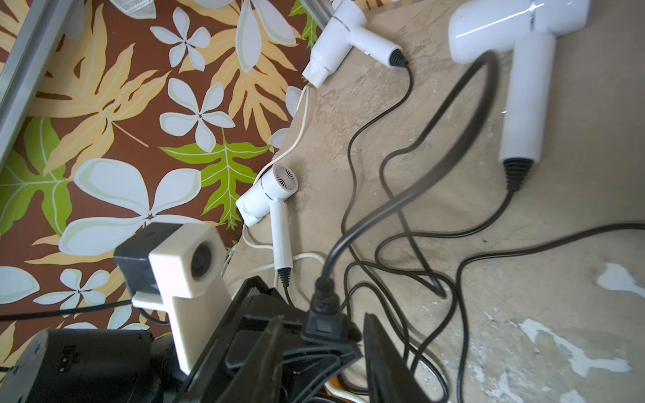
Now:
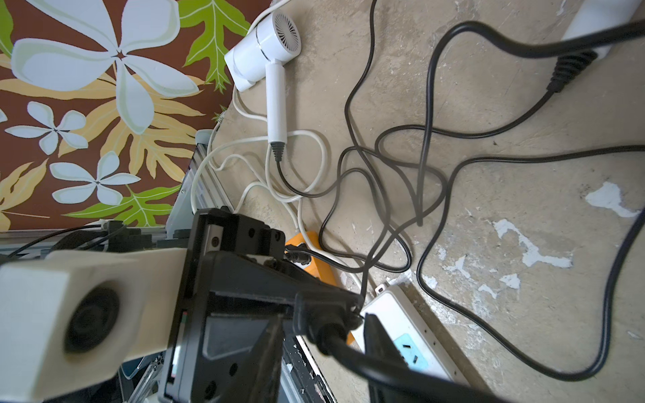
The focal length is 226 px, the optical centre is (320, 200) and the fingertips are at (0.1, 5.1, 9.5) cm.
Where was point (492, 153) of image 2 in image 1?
[486, 250]
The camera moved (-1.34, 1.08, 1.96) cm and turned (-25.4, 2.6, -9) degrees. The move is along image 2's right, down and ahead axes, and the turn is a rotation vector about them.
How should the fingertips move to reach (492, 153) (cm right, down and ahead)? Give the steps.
Same point in image 1: (486, 250)
Lens distortion: small
Corrected for the turn = (486, 250) rotated by (25.4, -2.6, 9) degrees = (466, 172)
Shift in x = 466 - 492 = -26 px
Pixels from centre = 466 - 320 = 146 px
Depth = (focal length * move right - pixels from centre * move ahead) / shift = (226 * (-1.34) - 146 * 1.96) / (-26) = (-302.84 - 286.16) / (-26) = -589 / (-26) = 22.7 cm
Right of the camera ≈ 17.3 cm
Down from the camera ≈ -4.4 cm
Offset = (right, down, depth) - fingertips = (17.3, -4.4, 22.7) - (0.1, 5.1, 9.5) = (17.2, -9.5, 13.2) cm
Would the fingertips close on that exact spot? no
